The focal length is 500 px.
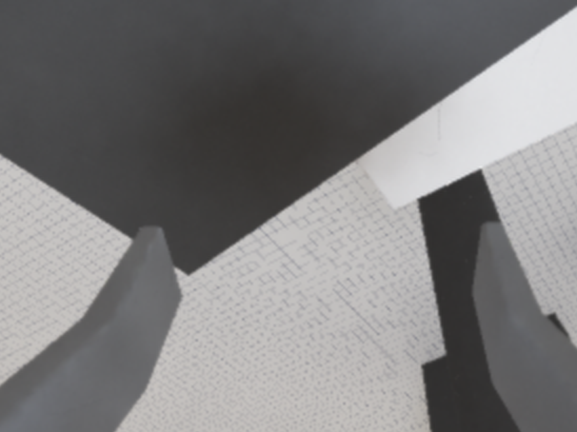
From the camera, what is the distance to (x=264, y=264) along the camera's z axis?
138.3 centimetres

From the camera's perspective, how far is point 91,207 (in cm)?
21.6

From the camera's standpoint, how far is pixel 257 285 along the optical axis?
4.727ft

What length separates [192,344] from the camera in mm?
1634

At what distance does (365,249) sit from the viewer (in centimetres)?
132.0
